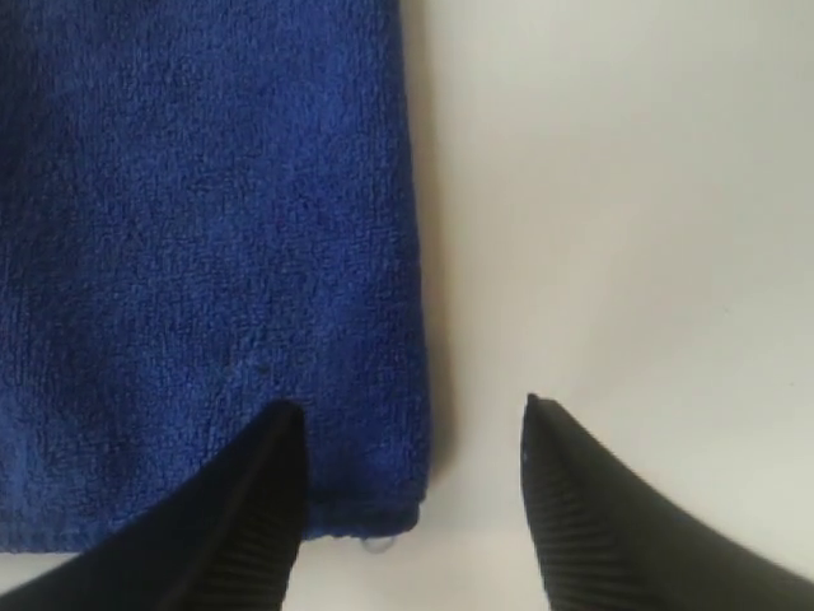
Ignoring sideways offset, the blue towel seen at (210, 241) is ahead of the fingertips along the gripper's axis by 1.4 in.
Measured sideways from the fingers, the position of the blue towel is 1.8 in left.
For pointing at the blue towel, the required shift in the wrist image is up.
